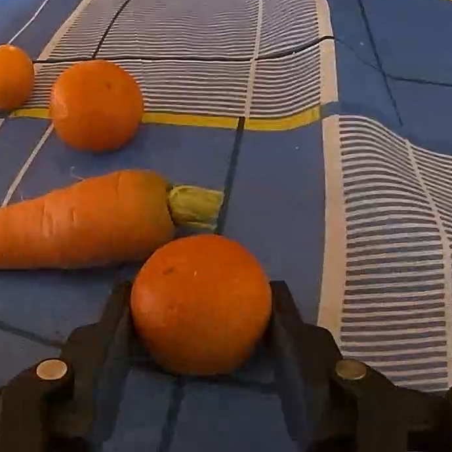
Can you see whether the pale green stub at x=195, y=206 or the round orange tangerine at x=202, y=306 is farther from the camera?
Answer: the pale green stub
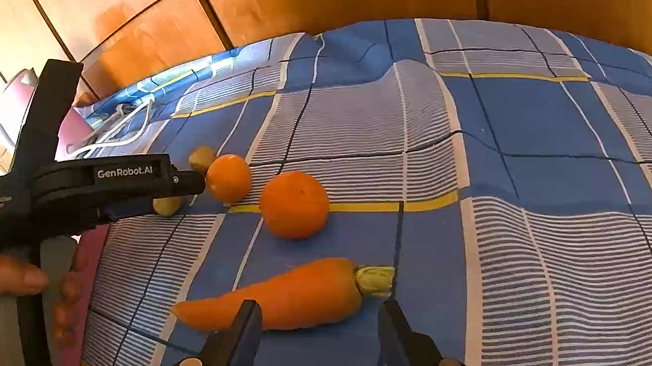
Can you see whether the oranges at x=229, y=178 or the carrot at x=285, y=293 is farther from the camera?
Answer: the oranges
